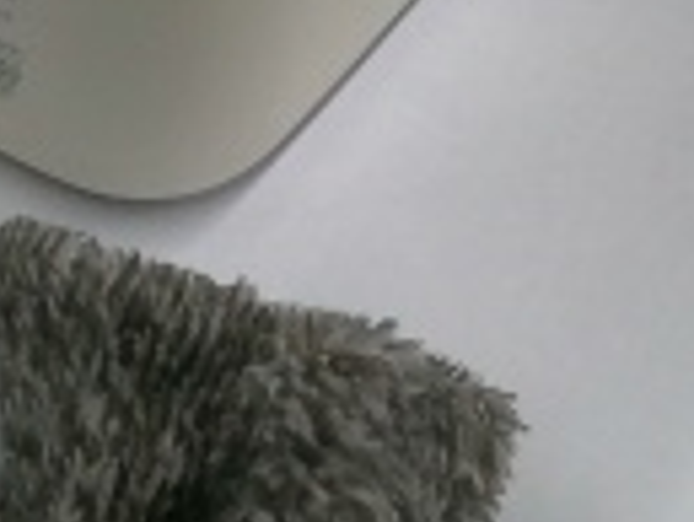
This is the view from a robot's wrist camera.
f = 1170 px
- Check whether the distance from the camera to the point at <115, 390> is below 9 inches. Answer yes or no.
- yes
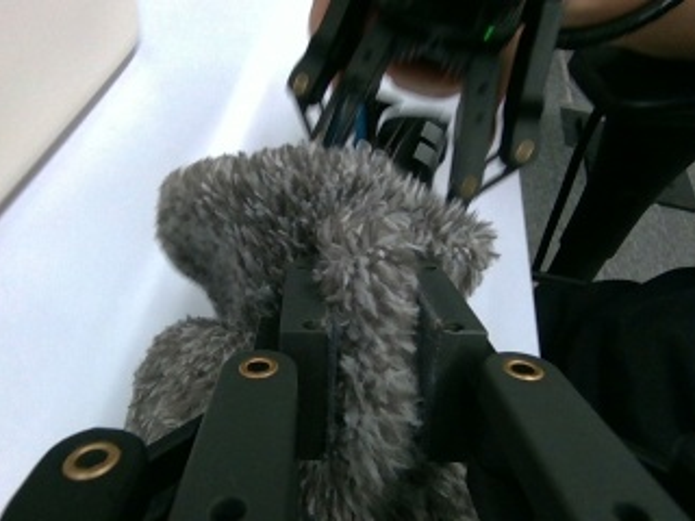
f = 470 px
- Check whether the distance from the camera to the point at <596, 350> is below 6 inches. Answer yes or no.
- no
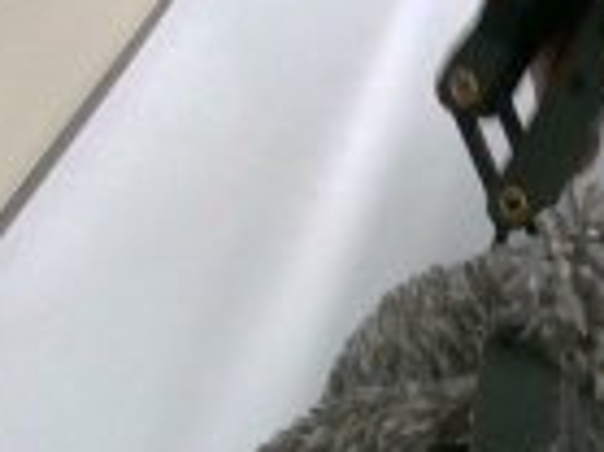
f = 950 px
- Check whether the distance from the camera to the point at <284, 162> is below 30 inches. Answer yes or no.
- yes
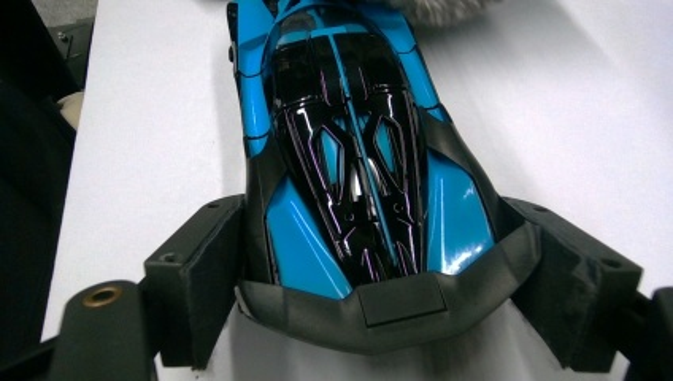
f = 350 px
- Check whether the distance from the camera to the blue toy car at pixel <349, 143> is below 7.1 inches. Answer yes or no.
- yes
